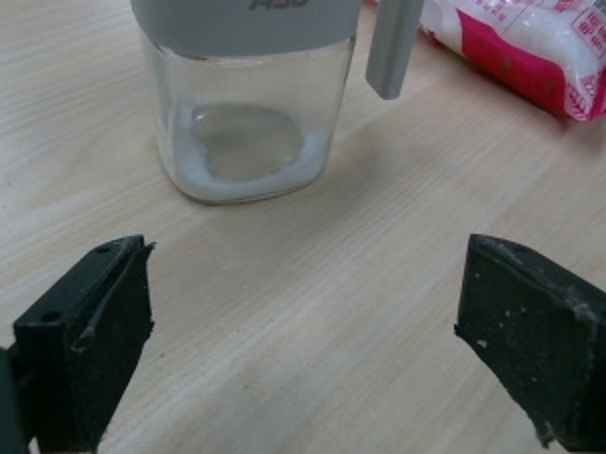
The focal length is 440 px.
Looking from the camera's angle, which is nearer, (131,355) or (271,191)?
(131,355)

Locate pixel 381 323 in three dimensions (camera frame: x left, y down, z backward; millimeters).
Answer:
(-27, 33, -154)

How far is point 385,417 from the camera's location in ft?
0.435

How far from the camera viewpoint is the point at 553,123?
0.847 feet

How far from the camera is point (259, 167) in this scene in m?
0.186

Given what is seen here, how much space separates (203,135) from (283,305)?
74mm

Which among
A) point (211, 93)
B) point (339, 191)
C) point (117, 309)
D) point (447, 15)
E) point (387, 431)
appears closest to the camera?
point (117, 309)

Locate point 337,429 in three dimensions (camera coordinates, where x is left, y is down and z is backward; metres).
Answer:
(-0.010, 0.059, -0.128)

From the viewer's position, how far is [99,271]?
7.6 cm

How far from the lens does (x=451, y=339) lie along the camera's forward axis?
0.154m

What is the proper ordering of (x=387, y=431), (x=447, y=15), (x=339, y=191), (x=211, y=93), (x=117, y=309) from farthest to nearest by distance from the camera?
(x=447, y=15)
(x=339, y=191)
(x=211, y=93)
(x=387, y=431)
(x=117, y=309)

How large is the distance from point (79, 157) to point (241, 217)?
80 millimetres

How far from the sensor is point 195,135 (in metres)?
0.170

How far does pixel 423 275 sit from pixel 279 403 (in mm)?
75

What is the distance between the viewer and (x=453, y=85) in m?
0.271

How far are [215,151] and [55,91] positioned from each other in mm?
107

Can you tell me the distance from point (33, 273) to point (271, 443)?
9.9 cm

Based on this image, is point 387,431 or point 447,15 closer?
point 387,431

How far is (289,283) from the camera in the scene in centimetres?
15.9

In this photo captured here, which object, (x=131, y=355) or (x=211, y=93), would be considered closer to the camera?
(x=131, y=355)

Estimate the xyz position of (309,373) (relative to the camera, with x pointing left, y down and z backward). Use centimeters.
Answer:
(-0.2, 4.6, -13.8)

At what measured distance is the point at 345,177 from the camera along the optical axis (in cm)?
20.1

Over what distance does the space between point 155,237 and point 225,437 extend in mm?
78
